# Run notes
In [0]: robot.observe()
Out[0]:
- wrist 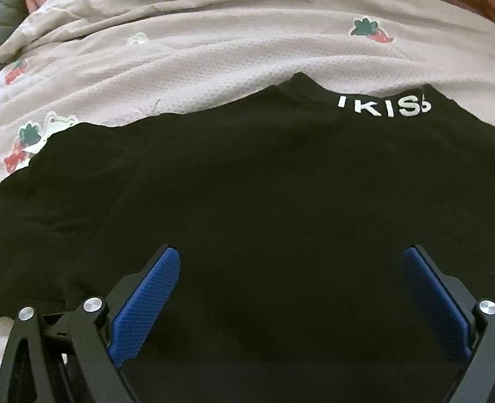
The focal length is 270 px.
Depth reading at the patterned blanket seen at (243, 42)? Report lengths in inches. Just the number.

10.0

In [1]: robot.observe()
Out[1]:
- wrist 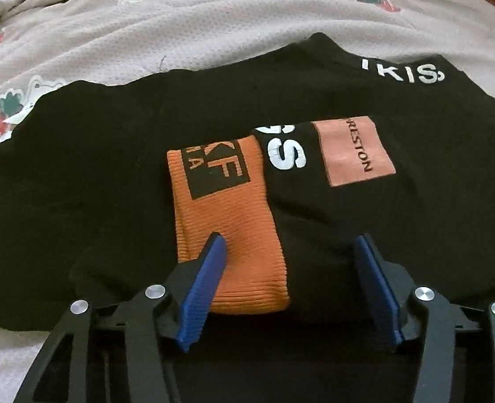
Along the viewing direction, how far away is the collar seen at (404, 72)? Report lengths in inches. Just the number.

7.0

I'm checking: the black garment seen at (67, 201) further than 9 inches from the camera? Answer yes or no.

No

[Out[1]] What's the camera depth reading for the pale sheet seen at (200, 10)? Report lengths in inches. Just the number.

8.2

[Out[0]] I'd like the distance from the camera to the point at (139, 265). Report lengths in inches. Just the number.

5.7

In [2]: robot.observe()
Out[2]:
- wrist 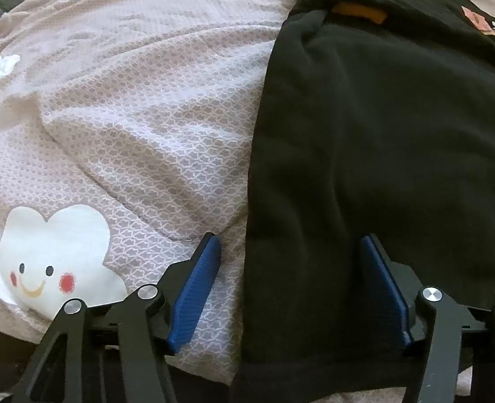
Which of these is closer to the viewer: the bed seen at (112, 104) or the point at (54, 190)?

point at (54, 190)

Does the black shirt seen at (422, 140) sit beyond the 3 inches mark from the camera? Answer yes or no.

Yes

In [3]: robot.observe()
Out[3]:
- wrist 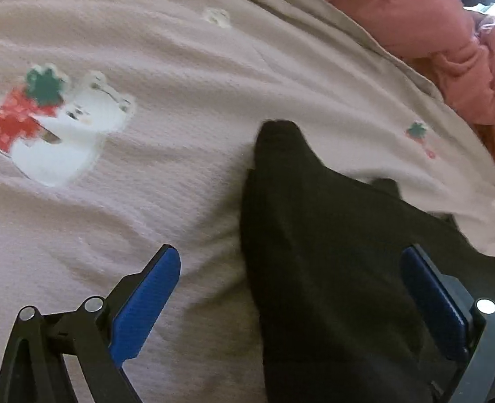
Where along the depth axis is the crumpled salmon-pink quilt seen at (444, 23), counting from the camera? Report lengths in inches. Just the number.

11.0

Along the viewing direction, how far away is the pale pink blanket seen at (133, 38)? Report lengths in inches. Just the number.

6.8

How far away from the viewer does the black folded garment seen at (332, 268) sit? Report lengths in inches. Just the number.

5.9

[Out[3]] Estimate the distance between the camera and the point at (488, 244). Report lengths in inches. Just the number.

12.7

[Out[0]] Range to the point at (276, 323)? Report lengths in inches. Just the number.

4.9

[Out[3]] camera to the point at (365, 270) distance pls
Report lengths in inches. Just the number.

6.1

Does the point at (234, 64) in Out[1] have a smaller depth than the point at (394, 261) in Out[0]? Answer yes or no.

No

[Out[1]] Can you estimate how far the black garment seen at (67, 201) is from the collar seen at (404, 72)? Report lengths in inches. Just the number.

10.1

